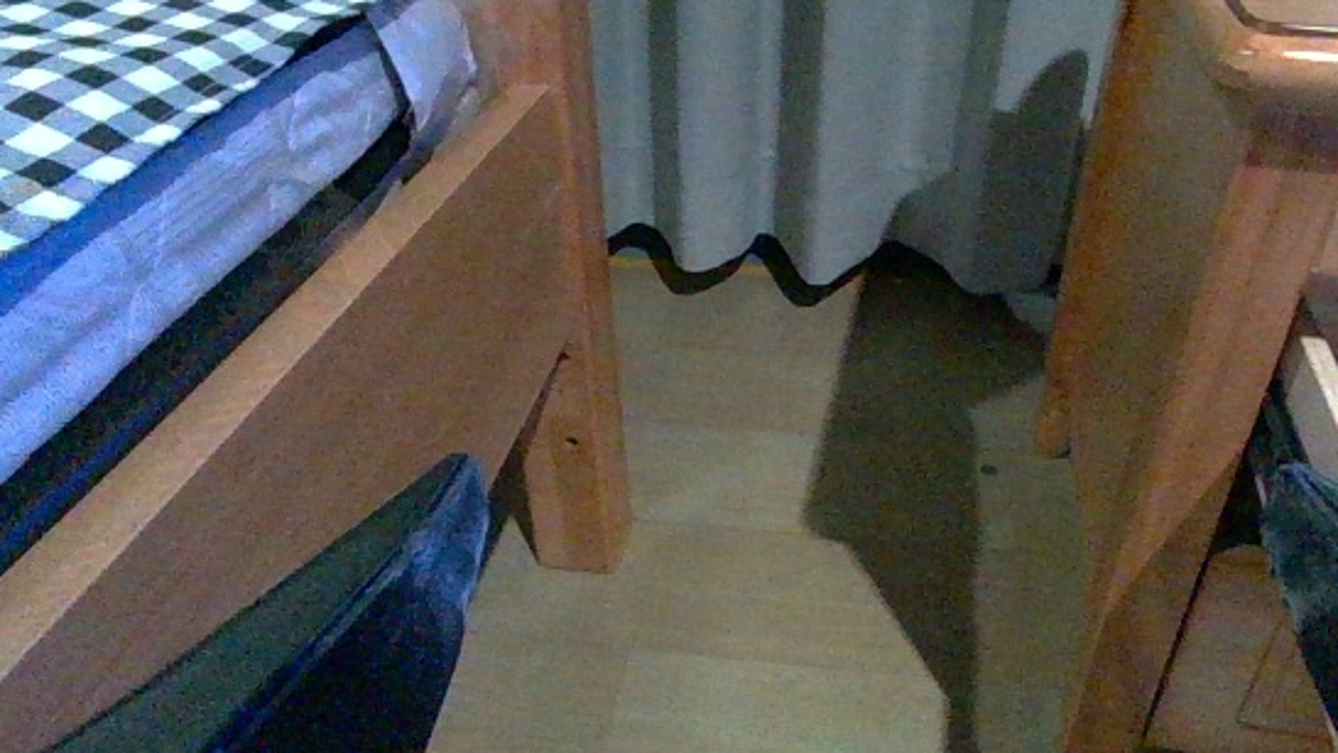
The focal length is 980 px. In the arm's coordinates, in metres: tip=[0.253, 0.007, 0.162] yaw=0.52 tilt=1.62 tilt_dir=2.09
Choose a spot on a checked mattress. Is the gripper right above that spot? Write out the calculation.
Checked mattress: pixel (148, 8)
Where the gripper would land: below the picture
Gap right in the picture ~ -0.224 m
Gap up in the picture ~ 0.256 m
Picture right, in the arm's axes = (cos(yaw), sin(yaw)) = (cos(0.52), sin(0.52)) = (0.868, 0.497)
Picture up, in the arm's axes = (-sin(yaw), cos(yaw)) = (-0.497, 0.868)
Move = gap right * picture right + gap up * picture up = -0.224 * (0.868, 0.497) + 0.256 * (-0.497, 0.868) = (-0.322, 0.111) m
Target = tip + move = (0.253, 0.007) + (-0.322, 0.111) = (-0.069, 0.118) m
Length of the move = sqrt((-0.322)**2 + 0.111**2) = 0.341 m
Lined up (within 0.02 m)? 0.341 >= 0.02, so no
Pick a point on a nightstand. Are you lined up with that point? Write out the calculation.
Nightstand: pixel (1226, 302)
Where the gripper would land: below the picture
Gap right in the picture ~ 0.171 m
Gap up in the picture ~ 0.260 m
Picture right, in the arm's axes = (cos(yaw), sin(yaw)) = (cos(0.52), sin(0.52)) = (0.868, 0.497)
Picture up, in the arm's axes = (-sin(yaw), cos(yaw)) = (-0.497, 0.868)
Move = gap right * picture right + gap up * picture up = 0.171 * (0.868, 0.497) + 0.260 * (-0.497, 0.868) = (0.019, 0.311) m
Target = tip + move = (0.253, 0.007) + (0.019, 0.311) = (0.272, 0.318) m
Length of the move = sqrt(0.019**2 + 0.311**2) = 0.312 m
Lined up (within 0.02 m)? 0.312 >= 0.02, so no
